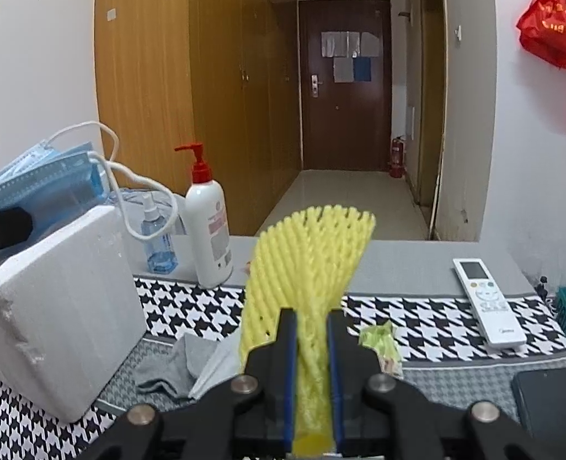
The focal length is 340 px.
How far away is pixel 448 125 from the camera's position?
1735mm

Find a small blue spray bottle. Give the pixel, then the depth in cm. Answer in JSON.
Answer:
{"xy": [161, 258], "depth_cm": 51.5}

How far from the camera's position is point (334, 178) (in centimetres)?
363.1

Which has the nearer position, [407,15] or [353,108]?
[407,15]

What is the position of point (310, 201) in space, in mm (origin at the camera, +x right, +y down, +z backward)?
(248, -254, -3015)

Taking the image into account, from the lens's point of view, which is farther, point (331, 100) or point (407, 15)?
point (331, 100)

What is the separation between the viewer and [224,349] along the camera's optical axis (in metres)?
0.33

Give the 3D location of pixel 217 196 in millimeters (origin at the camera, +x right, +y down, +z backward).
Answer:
(-88, -45, -449)

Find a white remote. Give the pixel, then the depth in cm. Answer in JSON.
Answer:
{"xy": [487, 303], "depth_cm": 35.2}

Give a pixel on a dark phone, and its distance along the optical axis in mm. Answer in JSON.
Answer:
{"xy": [559, 424], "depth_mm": 185}

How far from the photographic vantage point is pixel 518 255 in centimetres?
122.9

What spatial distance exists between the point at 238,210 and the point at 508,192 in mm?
1512

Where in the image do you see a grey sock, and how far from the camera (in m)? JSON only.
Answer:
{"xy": [167, 372], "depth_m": 0.307}

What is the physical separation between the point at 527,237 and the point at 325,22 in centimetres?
322.8

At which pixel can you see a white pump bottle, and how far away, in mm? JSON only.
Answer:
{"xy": [209, 231], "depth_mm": 442}

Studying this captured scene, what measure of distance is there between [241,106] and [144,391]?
6.437 feet

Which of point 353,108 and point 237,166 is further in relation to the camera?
point 353,108

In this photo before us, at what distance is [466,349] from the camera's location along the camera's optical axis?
0.32 m

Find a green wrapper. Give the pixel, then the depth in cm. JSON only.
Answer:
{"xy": [380, 336], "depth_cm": 31.1}

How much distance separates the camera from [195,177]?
17.00 inches

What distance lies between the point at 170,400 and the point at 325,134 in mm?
3798

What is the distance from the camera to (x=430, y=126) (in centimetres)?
247.9

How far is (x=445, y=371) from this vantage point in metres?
0.29
